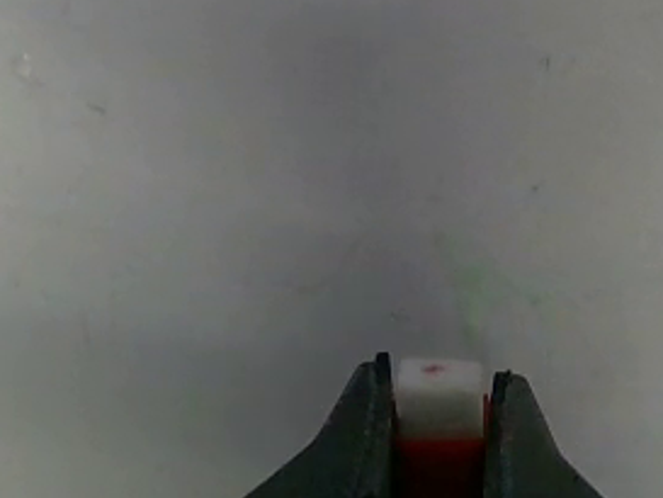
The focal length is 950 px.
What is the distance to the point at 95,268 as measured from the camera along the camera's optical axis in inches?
5.78

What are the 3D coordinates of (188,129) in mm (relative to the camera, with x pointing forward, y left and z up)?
(143, 20, 17)

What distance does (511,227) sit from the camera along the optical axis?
6.22 inches

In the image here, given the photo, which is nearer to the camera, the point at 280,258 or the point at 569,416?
the point at 280,258

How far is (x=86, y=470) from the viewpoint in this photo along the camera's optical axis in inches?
6.16

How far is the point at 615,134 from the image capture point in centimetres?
15.7

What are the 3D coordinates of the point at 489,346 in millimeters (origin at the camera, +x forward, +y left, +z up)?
(165, -28, -17)

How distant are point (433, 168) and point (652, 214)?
1.66 inches

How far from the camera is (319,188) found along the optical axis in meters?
0.15

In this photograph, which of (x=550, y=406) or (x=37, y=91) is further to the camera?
(x=550, y=406)

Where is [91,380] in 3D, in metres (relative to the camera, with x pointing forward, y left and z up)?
(0.152, 0.036, -0.020)

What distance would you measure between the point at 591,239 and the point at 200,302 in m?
0.07

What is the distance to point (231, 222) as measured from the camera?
0.15 meters

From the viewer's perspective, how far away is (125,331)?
0.15 metres

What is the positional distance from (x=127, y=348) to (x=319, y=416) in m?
0.03

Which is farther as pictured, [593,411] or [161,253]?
[593,411]

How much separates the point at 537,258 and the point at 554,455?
64 millimetres

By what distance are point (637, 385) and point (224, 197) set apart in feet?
0.28

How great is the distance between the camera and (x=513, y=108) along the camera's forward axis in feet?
0.50

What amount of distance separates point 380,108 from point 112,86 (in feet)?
0.12

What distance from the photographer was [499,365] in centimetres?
16.6
